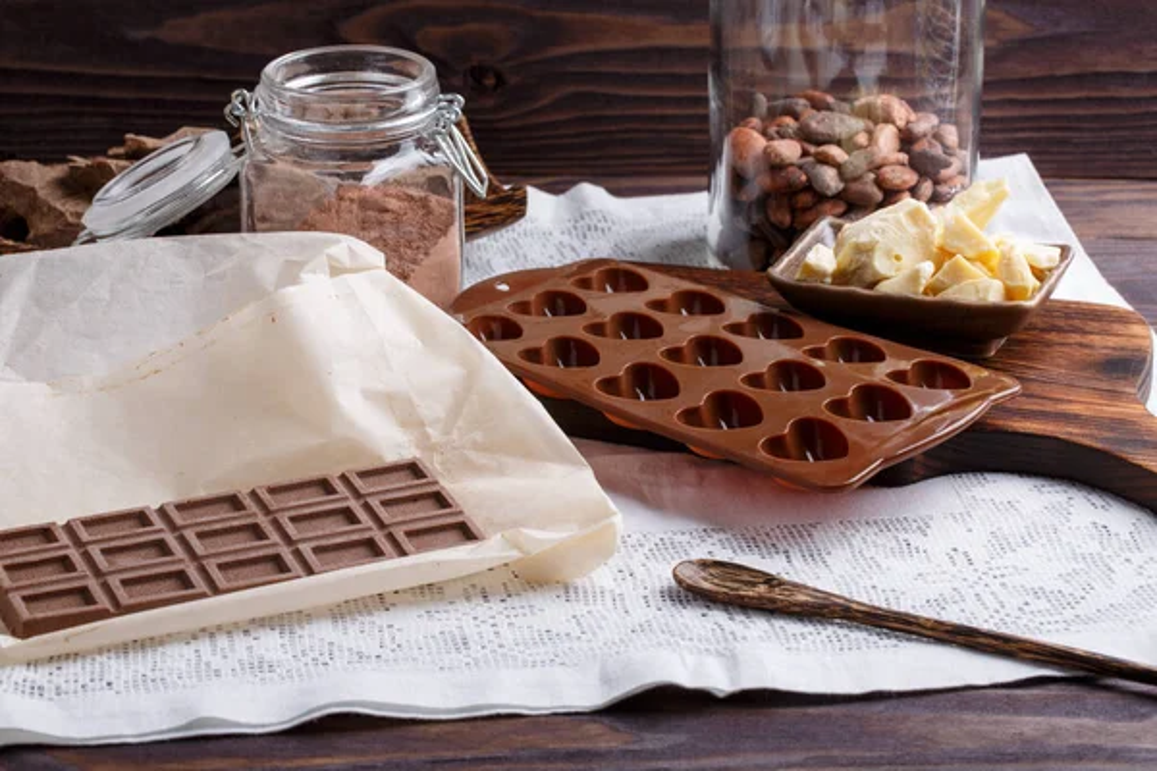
To grasp the glass jar seen at (361, 159), the gripper must open about 3 inches.
If the white chocolate piece seen at (884, 243) and the brown silicone mold seen at (727, 372) were placed side by side, the bigger would be the brown silicone mold.
Lengthwise, the glass jar lid comes in at around 3 inches.
